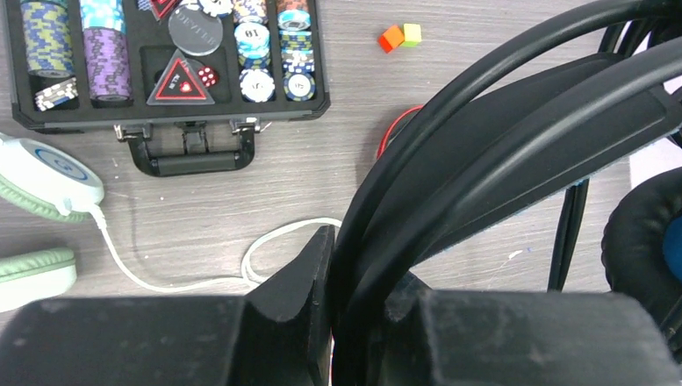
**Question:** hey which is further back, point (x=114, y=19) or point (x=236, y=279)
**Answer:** point (x=236, y=279)

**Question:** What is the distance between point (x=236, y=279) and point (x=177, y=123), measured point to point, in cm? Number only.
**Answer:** 20.8

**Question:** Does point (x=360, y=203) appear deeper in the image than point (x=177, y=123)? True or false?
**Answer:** false

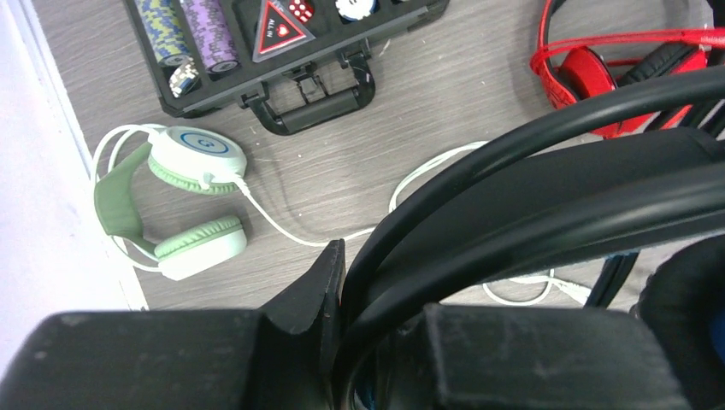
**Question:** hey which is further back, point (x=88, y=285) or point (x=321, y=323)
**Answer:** point (x=88, y=285)

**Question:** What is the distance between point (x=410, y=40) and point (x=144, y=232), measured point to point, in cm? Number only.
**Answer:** 43.2

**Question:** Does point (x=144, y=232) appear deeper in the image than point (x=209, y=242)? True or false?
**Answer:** true

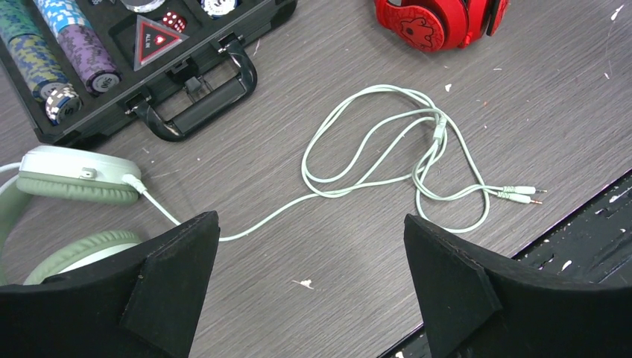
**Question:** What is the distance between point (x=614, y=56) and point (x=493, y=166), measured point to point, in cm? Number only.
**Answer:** 20.8

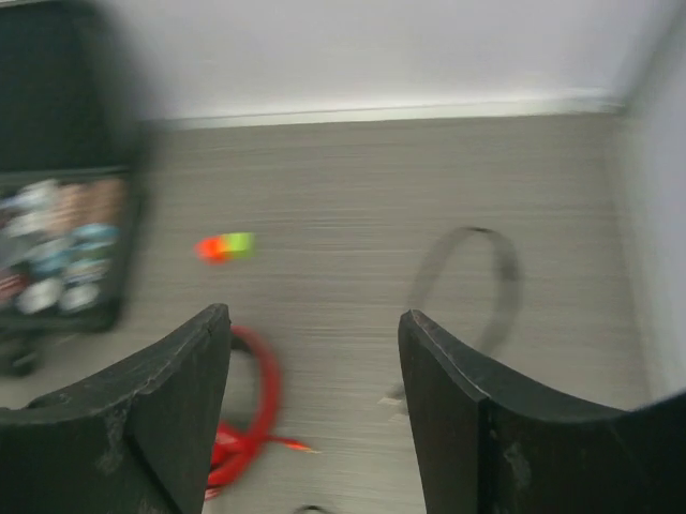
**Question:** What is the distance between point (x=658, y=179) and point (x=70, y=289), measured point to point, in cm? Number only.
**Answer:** 70.5

